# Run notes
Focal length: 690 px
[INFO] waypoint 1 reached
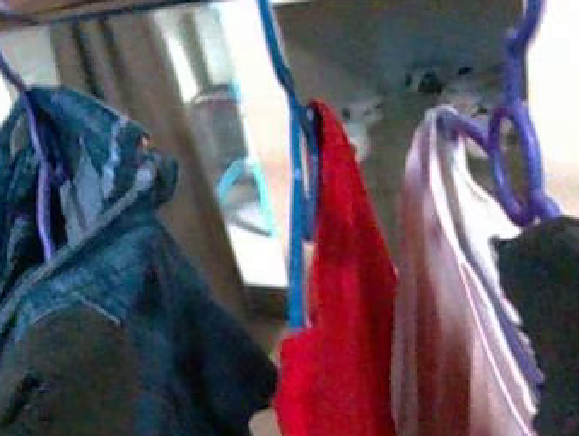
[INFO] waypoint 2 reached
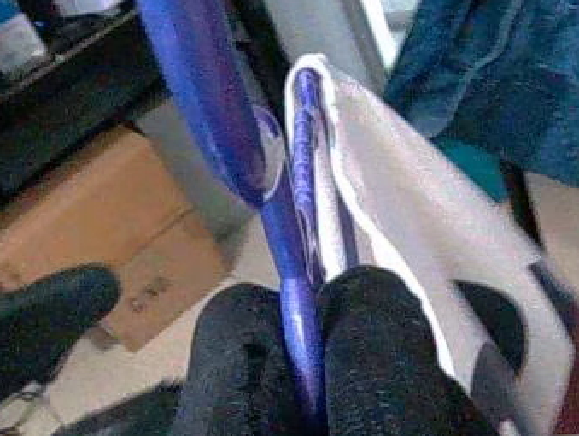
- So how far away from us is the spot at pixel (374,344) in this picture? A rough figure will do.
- ~74 millimeters
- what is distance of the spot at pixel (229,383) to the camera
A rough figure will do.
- ~69 millimeters
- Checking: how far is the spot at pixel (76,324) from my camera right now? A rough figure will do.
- ~212 millimeters
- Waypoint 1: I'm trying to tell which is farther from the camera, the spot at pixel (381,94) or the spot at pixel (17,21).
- The spot at pixel (381,94)
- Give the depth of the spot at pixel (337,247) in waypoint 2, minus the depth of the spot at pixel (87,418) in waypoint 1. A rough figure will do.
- 56 millimeters
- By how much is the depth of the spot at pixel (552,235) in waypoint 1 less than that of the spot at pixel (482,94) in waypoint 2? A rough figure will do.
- 306 millimeters
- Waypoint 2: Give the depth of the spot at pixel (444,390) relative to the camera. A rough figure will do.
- ~70 millimeters
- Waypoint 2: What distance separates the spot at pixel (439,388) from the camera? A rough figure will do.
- ~69 millimeters
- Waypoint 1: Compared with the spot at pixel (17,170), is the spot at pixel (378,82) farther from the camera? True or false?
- True
